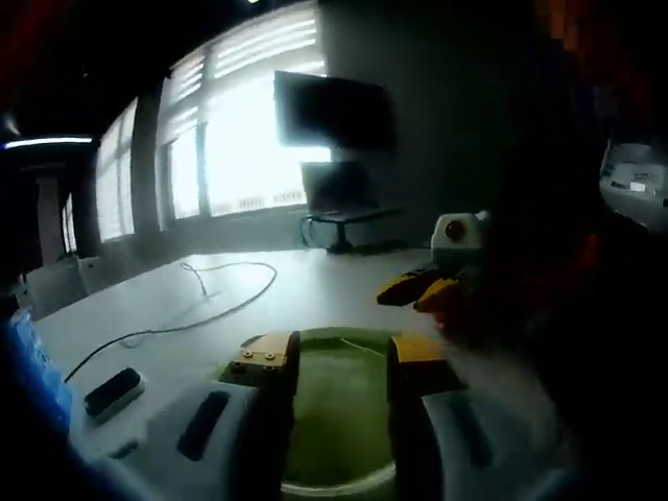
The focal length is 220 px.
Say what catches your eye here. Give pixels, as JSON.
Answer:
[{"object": "green lid", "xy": [339, 408]}, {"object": "cable", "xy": [239, 307]}]

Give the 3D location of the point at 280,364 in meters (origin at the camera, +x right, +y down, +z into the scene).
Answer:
(-0.024, 0.049, 0.076)

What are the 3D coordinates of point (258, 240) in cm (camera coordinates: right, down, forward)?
(-58.7, -1.5, 151.7)

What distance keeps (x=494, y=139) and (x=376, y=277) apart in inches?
40.70

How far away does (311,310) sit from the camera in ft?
1.256

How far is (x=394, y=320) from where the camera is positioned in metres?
0.318

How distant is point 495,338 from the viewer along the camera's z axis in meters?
0.218

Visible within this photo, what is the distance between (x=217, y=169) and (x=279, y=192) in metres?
0.604

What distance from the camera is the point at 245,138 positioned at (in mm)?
1388

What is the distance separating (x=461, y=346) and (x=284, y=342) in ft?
0.777

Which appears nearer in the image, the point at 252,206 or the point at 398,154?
the point at 398,154

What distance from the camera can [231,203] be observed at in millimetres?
1513

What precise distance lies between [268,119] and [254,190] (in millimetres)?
526

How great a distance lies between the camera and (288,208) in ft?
4.686

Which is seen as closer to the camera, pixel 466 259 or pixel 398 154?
pixel 466 259

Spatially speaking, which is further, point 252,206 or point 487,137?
point 252,206

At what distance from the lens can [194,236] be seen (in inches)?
64.44

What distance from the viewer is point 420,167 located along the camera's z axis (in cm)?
104.7
